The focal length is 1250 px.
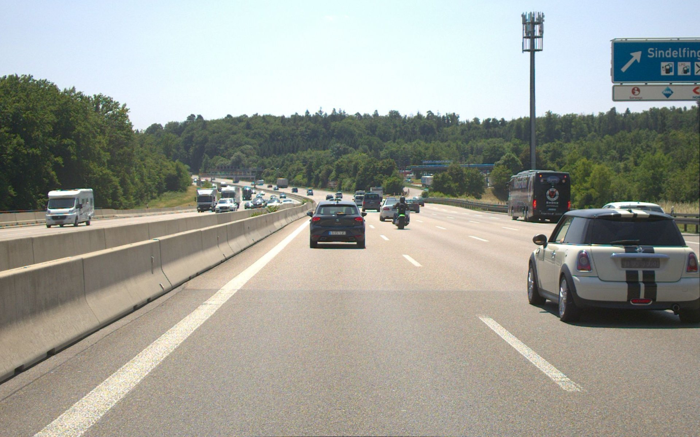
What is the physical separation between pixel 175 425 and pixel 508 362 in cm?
435

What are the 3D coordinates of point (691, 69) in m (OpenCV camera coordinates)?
(16.21, -6.80, 58.89)

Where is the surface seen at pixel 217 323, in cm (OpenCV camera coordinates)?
(-159, 133, 1533)

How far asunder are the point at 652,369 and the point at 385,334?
363 cm

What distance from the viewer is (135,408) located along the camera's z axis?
30.1ft

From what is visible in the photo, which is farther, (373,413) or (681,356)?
(681,356)

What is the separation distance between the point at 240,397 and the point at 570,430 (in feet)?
8.60

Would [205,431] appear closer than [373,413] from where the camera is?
Yes

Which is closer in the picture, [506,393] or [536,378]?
[506,393]

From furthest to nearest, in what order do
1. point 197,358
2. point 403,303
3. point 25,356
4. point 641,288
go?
point 403,303 > point 641,288 > point 197,358 > point 25,356

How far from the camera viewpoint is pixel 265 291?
20.4 m

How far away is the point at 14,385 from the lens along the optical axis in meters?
10.1

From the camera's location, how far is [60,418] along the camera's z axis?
344 inches

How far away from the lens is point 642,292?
1357cm

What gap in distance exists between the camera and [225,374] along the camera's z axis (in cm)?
1097

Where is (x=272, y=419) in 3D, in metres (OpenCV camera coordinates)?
(-0.53, 1.42, 8.71)

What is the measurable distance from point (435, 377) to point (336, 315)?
571cm

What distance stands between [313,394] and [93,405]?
1.70 m

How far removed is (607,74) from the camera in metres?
59.3

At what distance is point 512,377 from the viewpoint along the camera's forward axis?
427 inches

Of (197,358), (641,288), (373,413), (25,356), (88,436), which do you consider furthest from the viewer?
(641,288)

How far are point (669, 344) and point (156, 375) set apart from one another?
5.73m

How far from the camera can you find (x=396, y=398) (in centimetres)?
963
